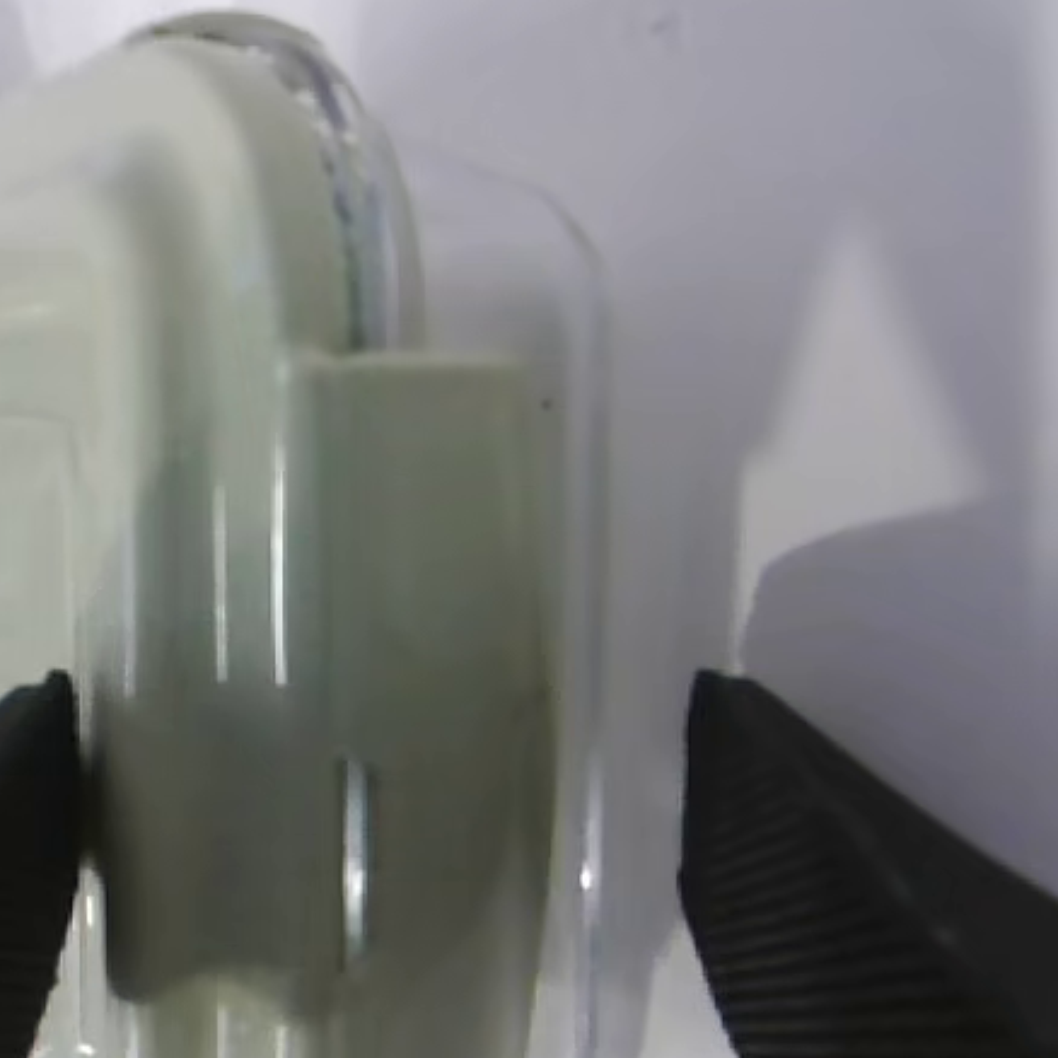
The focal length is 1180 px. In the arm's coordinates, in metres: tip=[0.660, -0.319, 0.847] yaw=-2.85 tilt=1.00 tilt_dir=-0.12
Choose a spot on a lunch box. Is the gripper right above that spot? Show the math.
Lunch box: pixel (307, 692)
Going straight down, the gripper lands at: (375, 753)
Offset right in the picture: about 0.014 m (measured parallel to the ground, though from here the point appears left of the landing spot)
Offset up in the picture: about 0.012 m
Picture right, in the arm's axes = (cos(yaw), sin(yaw)) = (cos(-2.85), sin(-2.85)) = (-0.958, -0.287)
Picture up, in the arm's axes = (-sin(yaw), cos(yaw)) = (0.287, -0.958)
Move = offset right * picture right + offset up * picture up = 0.014 * (-0.958, -0.287) + 0.012 * (0.287, -0.958) = (-0.010, -0.016) m
Target = tip + move = (0.660, -0.319) + (-0.010, -0.016) = (0.650, -0.335) m
Length of the move = sqrt((-0.010)^2 + (-0.016)^2) = 0.019 m
Lined up (within 0.02 m)? 0.019 < 0.02, so yes
